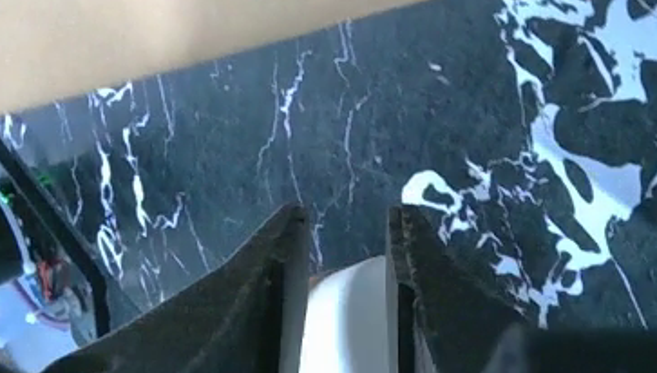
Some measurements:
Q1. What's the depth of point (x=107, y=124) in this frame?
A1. Point (x=107, y=124) is at a depth of 36.3 centimeters.

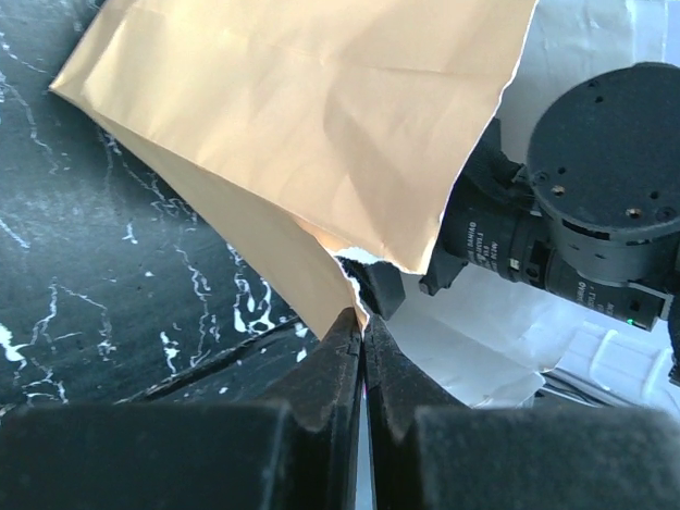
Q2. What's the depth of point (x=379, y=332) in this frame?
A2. Point (x=379, y=332) is at a depth of 11.7 centimeters.

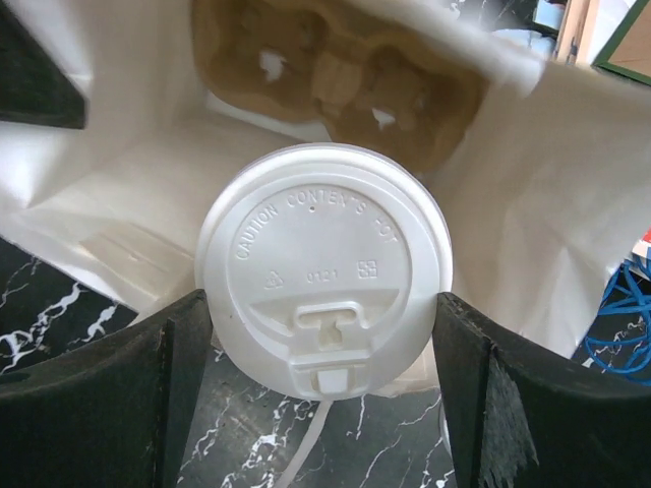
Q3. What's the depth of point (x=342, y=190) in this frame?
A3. Point (x=342, y=190) is at a depth of 12.7 centimeters.

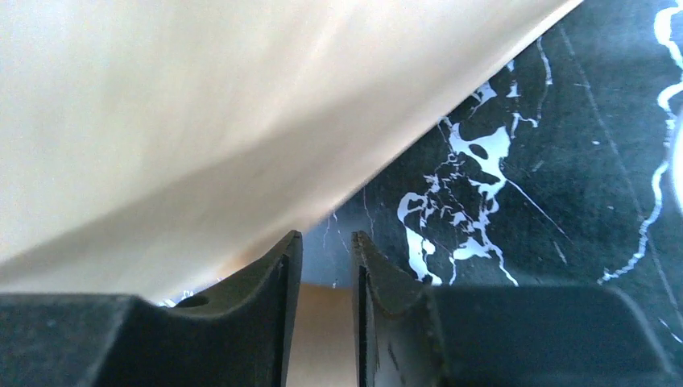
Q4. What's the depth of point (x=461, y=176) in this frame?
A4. Point (x=461, y=176) is at a depth of 16.9 centimeters.

